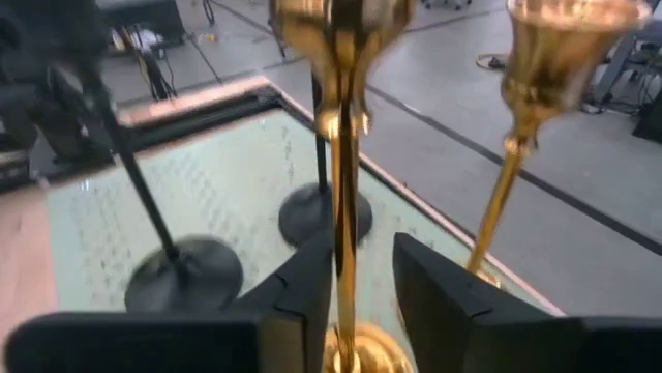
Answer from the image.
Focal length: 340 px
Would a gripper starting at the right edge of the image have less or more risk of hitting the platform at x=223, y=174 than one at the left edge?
less

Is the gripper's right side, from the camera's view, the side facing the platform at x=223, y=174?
no

